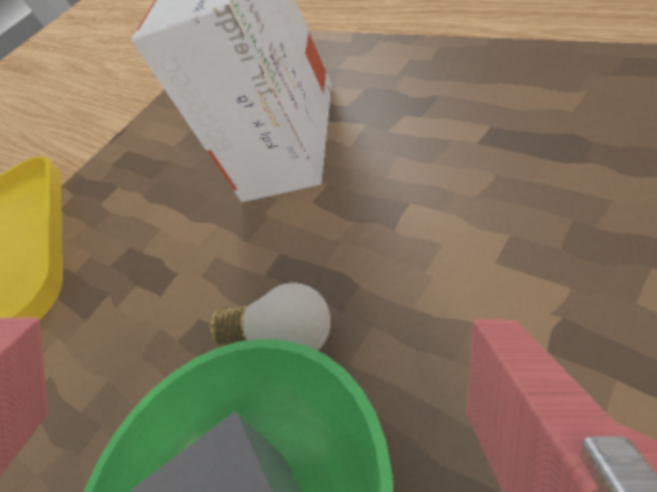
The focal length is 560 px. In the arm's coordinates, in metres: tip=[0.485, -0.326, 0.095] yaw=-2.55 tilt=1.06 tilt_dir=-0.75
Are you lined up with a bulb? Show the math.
Bulb: at (276, 317)
Spot straight below the gripper: (355, 473)
Offset right in the image ≈ -0.019 m
Offset up in the image ≈ 0.047 m
Image right, in the arm's axes = (cos(yaw), sin(yaw)) = (cos(-2.55), sin(-2.55)) = (-0.830, -0.558)
Image up, in the arm's axes = (-sin(yaw), cos(yaw)) = (0.558, -0.830)
Move = offset right * image right + offset up * image up = -0.019 * (-0.830, -0.558) + 0.047 * (0.558, -0.830) = (0.042, -0.028) m
New position = tip + move = (0.485, -0.326) + (0.042, -0.028) = (0.527, -0.354) m
Distance to move = sqrt(0.042^2 + (-0.028)^2) = 0.050 m
Lined up (within 0.02 m)? 0.050 >= 0.02, so no
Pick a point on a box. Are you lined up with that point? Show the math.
Box: at (241, 63)
Spot straight below the gripper: (355, 473)
Offset right in the image ≈ -0.017 m
Offset up in the image ≈ 0.134 m
Image right, in the arm's axes = (cos(yaw), sin(yaw)) = (cos(-2.55), sin(-2.55)) = (-0.830, -0.558)
Image up, in the arm's axes = (-sin(yaw), cos(yaw)) = (0.558, -0.830)
Move = offset right * image right + offset up * image up = -0.017 * (-0.830, -0.558) + 0.134 * (0.558, -0.830) = (0.089, -0.102) m
New position = tip + move = (0.485, -0.326) + (0.089, -0.102) = (0.574, -0.428) m
Distance to move = sqrt(0.089^2 + (-0.102)^2) = 0.135 m
Lined up (within 0.02 m)? 0.135 >= 0.02, so no
